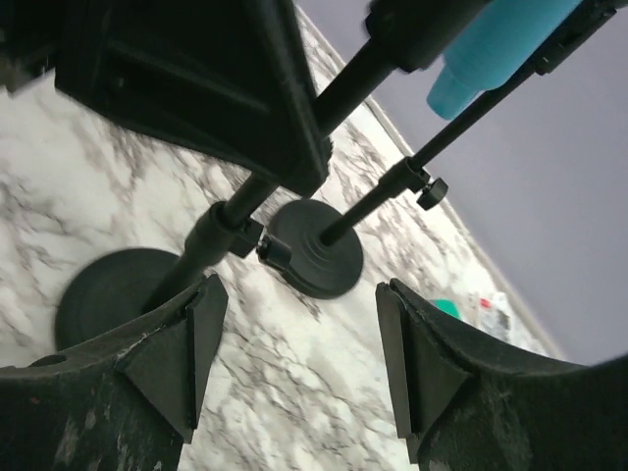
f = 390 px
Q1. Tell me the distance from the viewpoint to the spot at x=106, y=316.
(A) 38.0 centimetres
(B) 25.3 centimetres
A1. B

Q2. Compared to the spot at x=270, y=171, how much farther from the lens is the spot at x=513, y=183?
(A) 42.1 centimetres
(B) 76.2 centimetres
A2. A

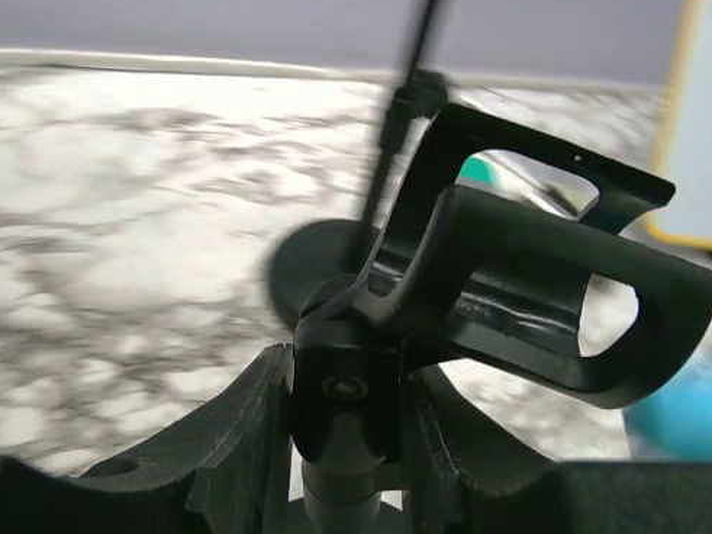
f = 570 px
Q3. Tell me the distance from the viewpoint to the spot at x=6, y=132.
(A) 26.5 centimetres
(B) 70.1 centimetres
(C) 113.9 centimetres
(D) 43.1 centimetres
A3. D

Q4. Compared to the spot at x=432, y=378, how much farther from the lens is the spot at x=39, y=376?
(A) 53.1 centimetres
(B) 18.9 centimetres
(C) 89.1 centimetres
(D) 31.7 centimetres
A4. B

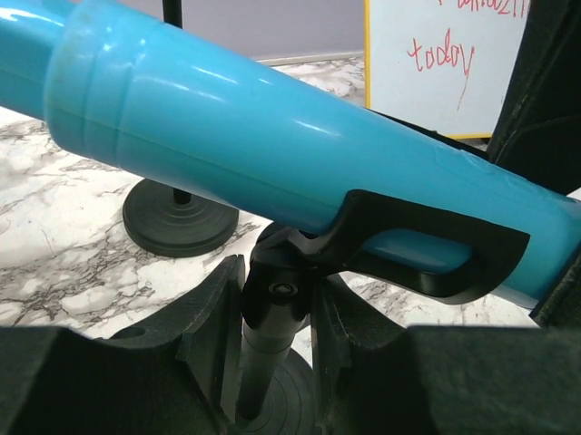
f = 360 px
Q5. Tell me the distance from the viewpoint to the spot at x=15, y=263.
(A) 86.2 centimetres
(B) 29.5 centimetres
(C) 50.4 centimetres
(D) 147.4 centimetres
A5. B

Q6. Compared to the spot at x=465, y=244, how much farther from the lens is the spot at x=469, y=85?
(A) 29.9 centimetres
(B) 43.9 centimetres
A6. B

